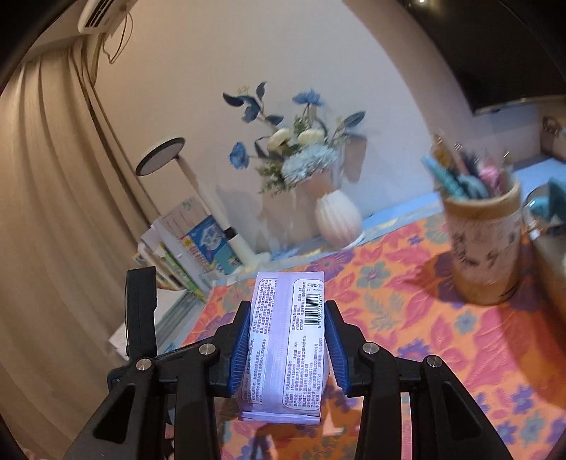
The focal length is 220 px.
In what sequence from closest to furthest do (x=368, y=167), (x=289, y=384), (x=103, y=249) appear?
(x=289, y=384) → (x=368, y=167) → (x=103, y=249)

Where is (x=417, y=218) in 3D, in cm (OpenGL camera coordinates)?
(25.5, 5.9, -36.4)

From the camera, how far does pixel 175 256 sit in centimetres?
55.8

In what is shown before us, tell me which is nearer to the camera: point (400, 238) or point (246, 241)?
point (400, 238)

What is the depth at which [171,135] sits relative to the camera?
554mm

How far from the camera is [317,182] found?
39.1 centimetres

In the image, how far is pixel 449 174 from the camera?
0.146 m

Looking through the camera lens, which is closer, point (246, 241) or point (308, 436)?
point (308, 436)

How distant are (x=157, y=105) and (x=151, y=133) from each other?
0.104 metres

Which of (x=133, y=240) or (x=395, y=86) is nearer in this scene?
(x=395, y=86)

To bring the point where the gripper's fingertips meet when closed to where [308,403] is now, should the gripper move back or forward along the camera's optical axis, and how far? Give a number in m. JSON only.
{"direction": "back", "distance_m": 0.047}

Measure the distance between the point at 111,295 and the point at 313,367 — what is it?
783 millimetres

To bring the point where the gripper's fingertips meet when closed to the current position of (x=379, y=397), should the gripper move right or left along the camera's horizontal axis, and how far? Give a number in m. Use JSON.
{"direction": "right", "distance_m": 0.027}

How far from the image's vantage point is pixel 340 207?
0.406m

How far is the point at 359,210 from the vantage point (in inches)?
20.75

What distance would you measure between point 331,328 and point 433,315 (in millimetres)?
184

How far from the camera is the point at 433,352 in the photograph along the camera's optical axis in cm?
16.4

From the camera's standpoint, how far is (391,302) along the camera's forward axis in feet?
0.837

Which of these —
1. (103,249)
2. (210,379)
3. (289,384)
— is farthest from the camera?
(103,249)

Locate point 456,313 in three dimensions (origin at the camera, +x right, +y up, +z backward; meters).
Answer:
(0.190, -0.071, -0.178)

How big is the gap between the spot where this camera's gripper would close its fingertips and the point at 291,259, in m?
0.396

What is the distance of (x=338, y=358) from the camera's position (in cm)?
7.8

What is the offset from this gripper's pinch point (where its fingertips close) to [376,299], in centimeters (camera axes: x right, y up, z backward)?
(12.4, -3.3, -14.4)

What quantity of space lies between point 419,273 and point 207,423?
11.93 inches

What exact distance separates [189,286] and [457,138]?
806 millimetres

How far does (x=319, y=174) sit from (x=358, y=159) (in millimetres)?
152

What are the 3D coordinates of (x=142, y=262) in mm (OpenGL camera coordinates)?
(-496, -47, -643)
